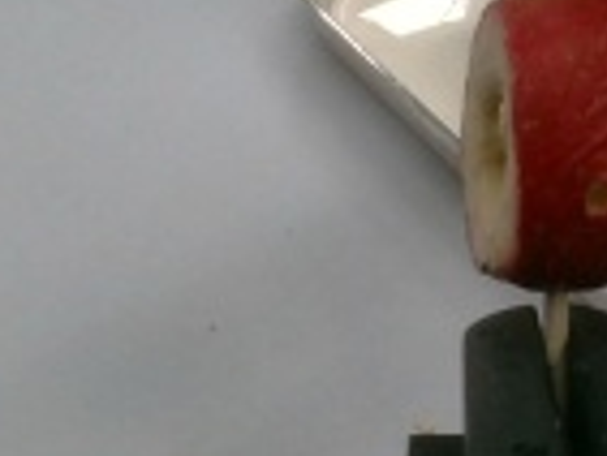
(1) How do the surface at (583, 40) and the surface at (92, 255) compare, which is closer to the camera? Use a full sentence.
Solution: Comparing the surface at (583, 40) with the surface at (92, 255), the nearer to the camera is the surface at (583, 40).
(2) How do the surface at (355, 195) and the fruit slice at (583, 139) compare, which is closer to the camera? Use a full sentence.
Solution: Comparing the surface at (355, 195) with the fruit slice at (583, 139), the nearer to the camera is the fruit slice at (583, 139).
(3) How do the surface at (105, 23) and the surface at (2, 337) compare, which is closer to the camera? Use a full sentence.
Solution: Comparing the surface at (105, 23) with the surface at (2, 337), the nearer to the camera is the surface at (2, 337).
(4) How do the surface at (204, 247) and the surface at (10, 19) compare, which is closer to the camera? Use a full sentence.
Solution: Comparing the surface at (204, 247) with the surface at (10, 19), the nearer to the camera is the surface at (204, 247).
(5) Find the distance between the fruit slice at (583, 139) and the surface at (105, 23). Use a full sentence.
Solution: Between the fruit slice at (583, 139) and the surface at (105, 23), the distance is 7.5in.
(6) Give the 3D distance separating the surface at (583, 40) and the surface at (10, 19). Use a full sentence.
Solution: The distance separating the surface at (583, 40) and the surface at (10, 19) is roughly 7.9in.
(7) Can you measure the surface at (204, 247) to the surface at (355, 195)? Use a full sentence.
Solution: A straight line from the surface at (204, 247) to the surface at (355, 195) would be 1.3in long.
